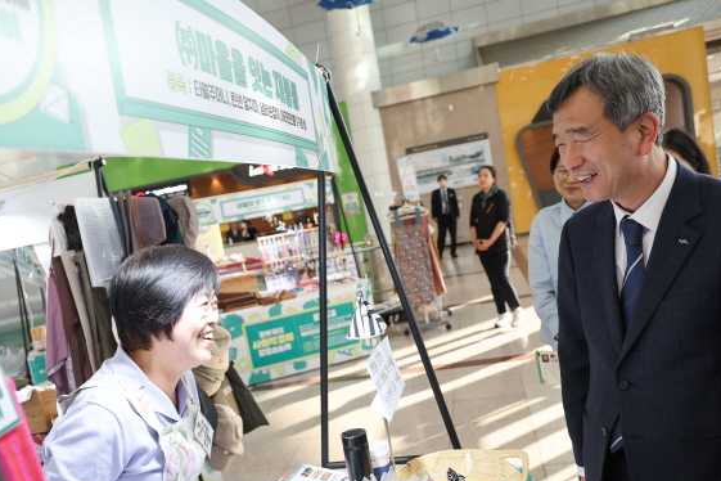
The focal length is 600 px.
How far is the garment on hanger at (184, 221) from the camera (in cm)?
324.2
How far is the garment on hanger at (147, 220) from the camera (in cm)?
295.5
